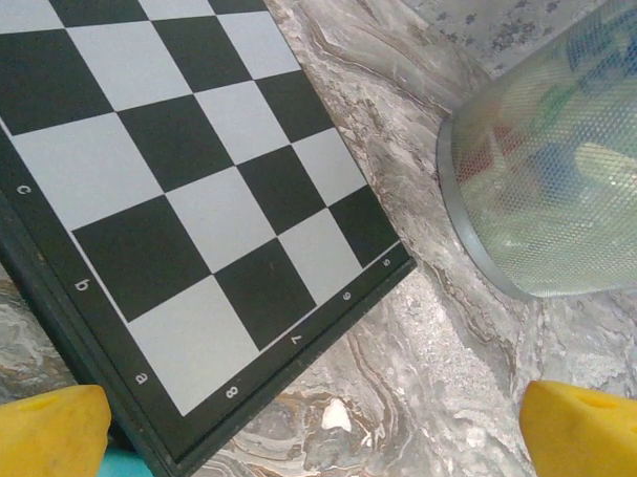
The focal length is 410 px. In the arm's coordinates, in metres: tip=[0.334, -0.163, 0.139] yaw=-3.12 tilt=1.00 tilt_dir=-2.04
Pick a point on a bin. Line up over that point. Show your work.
Bin: at (553, 157)
Spot straight below the gripper: (184, 411)
Offset right in the picture ≈ 0.222 m
Offset up in the picture ≈ 0.168 m
Picture right, in the arm's axes = (cos(yaw), sin(yaw)) = (cos(-3.12), sin(-3.12)) = (-1.000, -0.022)
Picture up, in the arm's axes = (-sin(yaw), cos(yaw)) = (0.022, -1.000)
Move = offset right × picture right + offset up × picture up = 0.222 × (-1.000, -0.022) + 0.168 × (0.022, -1.000) = (-0.218, -0.173) m
Goal = tip + move = (0.334, -0.163) + (-0.218, -0.173) = (0.116, -0.336) m
Distance to move = √((-0.218)² + (-0.173)²) = 0.278 m
Lined up already (within 0.02 m)? 0.278 ≥ 0.02, so no
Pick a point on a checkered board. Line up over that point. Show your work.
Checkered board: at (176, 178)
Spot straight below the gripper: (184, 411)
Offset right in the picture ≈ -0.016 m
Offset up in the picture ≈ 0.095 m
Picture right, in the arm's axes = (cos(yaw), sin(yaw)) = (cos(-3.12), sin(-3.12)) = (-1.000, -0.022)
Picture up, in the arm's axes = (-sin(yaw), cos(yaw)) = (0.022, -1.000)
Move = offset right × picture right + offset up × picture up = -0.016 × (-1.000, -0.022) + 0.095 × (0.022, -1.000) = (0.018, -0.095) m
Goal = tip + move = (0.334, -0.163) + (0.018, -0.095) = (0.352, -0.258) m
Distance to move = √(0.018² + (-0.095)²) = 0.097 m
Lined up already (within 0.02 m)? 0.097 ≥ 0.02, so no
